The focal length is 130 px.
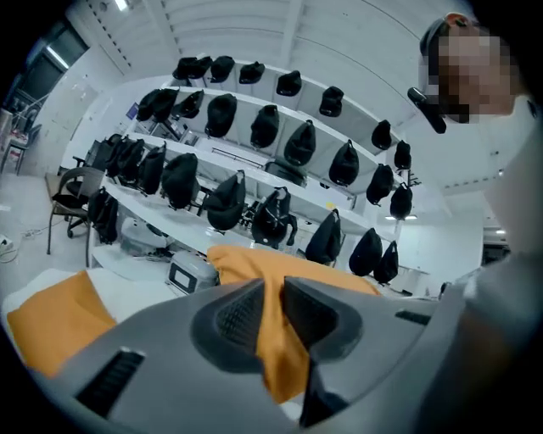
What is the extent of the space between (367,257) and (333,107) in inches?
33.68

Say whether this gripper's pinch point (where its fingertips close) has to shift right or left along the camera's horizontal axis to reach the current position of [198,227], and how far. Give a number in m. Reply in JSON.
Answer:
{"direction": "left", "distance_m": 0.443}

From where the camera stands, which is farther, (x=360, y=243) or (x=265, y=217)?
(x=360, y=243)

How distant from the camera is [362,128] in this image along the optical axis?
813mm

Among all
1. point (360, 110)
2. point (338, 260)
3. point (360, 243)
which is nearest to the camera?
point (360, 243)

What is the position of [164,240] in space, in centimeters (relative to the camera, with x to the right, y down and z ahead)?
(-97.1, 21.9, 92.7)

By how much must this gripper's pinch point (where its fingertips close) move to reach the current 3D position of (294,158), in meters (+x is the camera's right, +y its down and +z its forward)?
(0.089, -0.311, 0.425)

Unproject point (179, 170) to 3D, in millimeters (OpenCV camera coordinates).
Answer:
(-372, -179, 426)

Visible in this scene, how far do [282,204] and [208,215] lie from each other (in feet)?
0.967

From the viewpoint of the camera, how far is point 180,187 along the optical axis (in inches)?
17.46

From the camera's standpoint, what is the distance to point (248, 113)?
2.148 ft

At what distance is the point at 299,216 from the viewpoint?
3.816 feet

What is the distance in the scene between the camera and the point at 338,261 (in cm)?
114.9

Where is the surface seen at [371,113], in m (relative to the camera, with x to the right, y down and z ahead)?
(0.747, -0.785, 0.666)

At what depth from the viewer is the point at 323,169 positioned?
1031mm

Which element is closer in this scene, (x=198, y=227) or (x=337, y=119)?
(x=198, y=227)

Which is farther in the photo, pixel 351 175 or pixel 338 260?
pixel 338 260

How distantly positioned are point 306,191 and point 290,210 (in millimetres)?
606

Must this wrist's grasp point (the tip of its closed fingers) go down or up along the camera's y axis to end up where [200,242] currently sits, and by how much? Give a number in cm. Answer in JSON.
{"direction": "down", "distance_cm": 6.1}

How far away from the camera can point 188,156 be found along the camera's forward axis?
0.439 metres

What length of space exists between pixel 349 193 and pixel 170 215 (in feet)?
5.108

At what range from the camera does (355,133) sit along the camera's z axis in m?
0.909

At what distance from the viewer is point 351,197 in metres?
1.250

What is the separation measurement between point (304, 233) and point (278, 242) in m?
3.052

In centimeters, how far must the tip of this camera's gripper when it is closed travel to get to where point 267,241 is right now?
40.6

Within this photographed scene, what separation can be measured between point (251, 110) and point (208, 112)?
26.5 centimetres

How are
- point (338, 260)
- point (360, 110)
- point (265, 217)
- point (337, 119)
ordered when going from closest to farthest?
point (265, 217)
point (360, 110)
point (337, 119)
point (338, 260)
